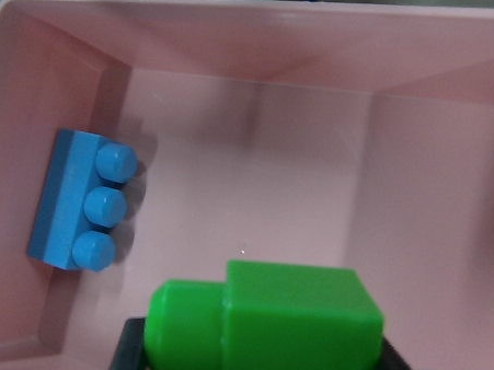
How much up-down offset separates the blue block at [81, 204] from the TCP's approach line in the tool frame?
5 mm up
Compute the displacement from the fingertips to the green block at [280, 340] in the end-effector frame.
5 mm right, then 17 mm up, then 34 mm back
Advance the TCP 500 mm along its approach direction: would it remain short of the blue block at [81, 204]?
No
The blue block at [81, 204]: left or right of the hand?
Left
